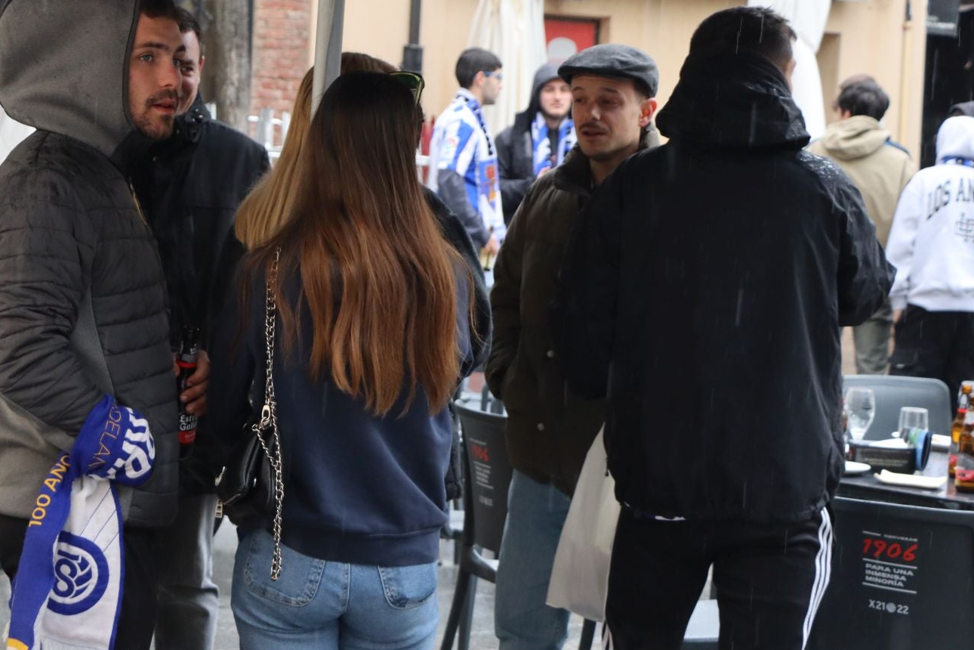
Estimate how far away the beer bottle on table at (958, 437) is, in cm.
444.1
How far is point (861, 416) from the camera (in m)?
4.930
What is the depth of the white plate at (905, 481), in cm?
432.8
